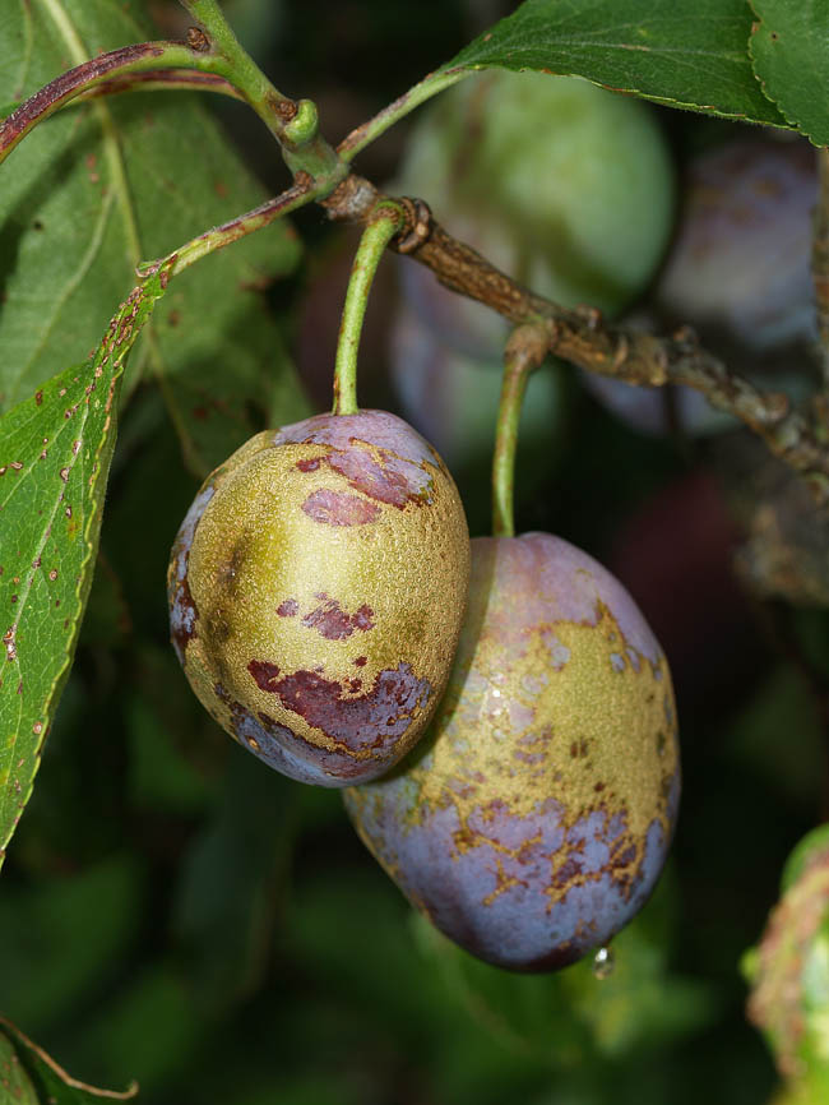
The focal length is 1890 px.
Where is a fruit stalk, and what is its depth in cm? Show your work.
Position in the image: (360, 301)
Endpoints: (337, 414), (385, 202)
Size in pixels = sqrt((385 - 337)^2 + (414 - 202)^2) = 217 px
Real size ≈ 1.9 cm
Depth = focal length * real size / size in pixels = 1890 * 1.9 / 217 = 16.5 cm
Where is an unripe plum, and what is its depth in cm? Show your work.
Position in the image: (536, 767)
Endpoints: (501, 966), (574, 549)
Size in pixels = sqrt((574 - 501)^2 + (966 - 549)^2) = 423 px
Real size ≈ 3.8 cm
Depth = focal length * real size / size in pixels = 1890 * 3.8 / 423 = 17.0 cm
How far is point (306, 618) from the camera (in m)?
0.152
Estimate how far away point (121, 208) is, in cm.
20.2
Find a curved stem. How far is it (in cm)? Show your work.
Position in the image: (510, 417)
Endpoints: (495, 535), (526, 326)
Size in pixels = sqrt((526 - 495)^2 + (535 - 326)^2) = 211 px
Real size ≈ 2.0 cm
Depth = focal length * real size / size in pixels = 1890 * 2.0 / 211 = 17.9 cm
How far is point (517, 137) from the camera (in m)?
0.232
